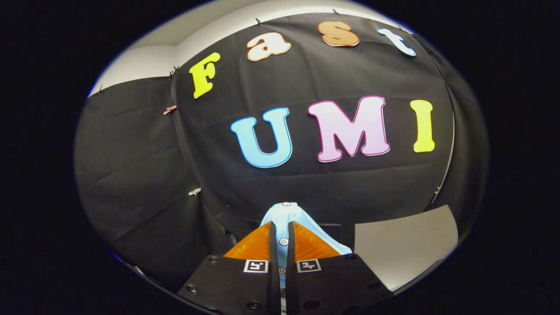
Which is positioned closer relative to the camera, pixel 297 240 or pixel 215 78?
pixel 297 240

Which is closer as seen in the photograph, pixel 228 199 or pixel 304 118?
pixel 304 118

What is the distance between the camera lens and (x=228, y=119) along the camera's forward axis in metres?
0.709

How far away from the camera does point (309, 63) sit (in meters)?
0.491

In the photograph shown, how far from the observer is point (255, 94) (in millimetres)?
619

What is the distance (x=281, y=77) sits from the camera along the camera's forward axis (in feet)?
1.816

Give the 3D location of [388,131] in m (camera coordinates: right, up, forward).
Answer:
(0.484, 0.171, 0.518)

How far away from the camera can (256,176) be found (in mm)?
799

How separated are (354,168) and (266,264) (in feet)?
2.217

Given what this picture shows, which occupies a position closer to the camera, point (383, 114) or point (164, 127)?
point (383, 114)

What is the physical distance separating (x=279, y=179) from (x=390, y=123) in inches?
25.70

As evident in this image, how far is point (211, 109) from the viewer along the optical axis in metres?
0.709

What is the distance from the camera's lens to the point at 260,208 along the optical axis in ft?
2.950

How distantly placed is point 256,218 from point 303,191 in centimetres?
46.4

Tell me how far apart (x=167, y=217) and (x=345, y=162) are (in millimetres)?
1156

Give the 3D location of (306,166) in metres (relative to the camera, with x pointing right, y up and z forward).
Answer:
(0.111, -0.020, 0.700)

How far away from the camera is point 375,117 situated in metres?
0.518

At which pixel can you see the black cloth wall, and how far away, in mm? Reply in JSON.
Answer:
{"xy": [306, 187], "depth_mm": 746}

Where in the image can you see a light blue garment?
(286, 213)

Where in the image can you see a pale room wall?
(144, 61)
